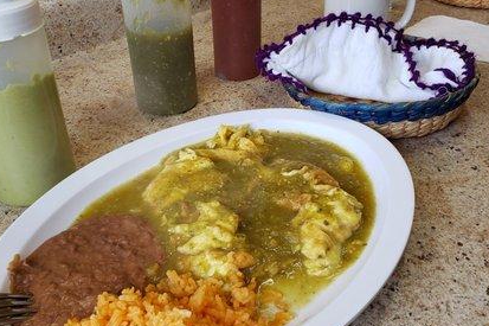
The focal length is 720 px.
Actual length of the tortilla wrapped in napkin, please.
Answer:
8.2 inches.
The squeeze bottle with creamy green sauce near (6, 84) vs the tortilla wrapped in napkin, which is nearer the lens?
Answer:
The squeeze bottle with creamy green sauce.
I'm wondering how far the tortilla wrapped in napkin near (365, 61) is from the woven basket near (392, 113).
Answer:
2.4 inches.
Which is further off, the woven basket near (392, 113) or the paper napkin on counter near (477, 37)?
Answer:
The paper napkin on counter.
